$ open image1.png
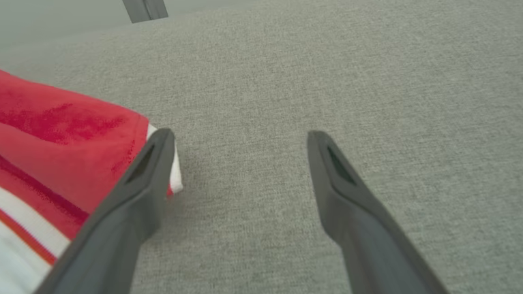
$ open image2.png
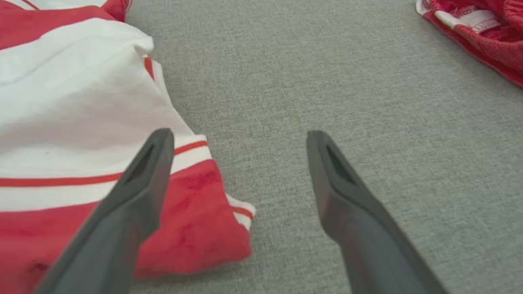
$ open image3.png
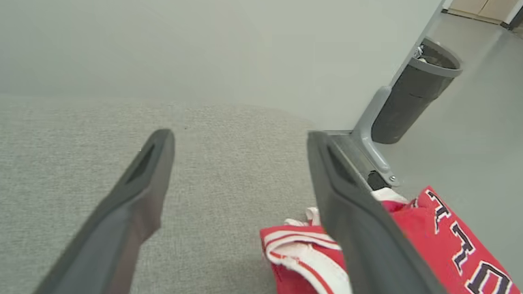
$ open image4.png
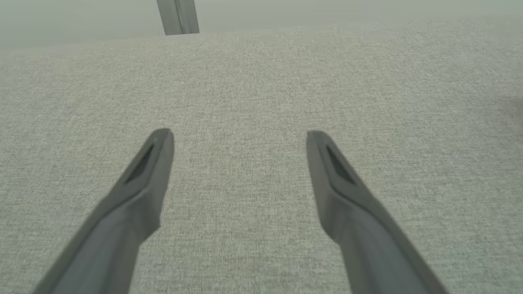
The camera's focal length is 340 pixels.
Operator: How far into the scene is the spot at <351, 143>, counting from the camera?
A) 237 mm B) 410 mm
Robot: A)
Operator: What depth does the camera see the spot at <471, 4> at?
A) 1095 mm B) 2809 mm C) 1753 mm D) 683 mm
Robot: D)
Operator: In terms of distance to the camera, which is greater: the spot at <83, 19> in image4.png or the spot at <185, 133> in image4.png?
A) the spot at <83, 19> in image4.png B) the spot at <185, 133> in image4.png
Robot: A)
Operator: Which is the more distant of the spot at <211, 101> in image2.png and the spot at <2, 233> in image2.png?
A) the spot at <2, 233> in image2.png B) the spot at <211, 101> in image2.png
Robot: B)
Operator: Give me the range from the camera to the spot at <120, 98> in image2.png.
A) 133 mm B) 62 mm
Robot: A)
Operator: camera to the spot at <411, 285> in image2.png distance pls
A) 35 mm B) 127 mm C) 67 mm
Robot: C)
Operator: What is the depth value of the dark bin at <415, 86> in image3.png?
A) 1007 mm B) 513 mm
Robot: A)
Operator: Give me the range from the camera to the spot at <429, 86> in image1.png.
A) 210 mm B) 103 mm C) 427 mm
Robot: A)
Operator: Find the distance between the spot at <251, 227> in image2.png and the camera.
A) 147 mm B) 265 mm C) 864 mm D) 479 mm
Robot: A)
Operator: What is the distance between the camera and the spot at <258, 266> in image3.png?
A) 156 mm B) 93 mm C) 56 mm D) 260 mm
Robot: D)
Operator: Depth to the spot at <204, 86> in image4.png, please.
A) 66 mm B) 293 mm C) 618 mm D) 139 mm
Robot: B)
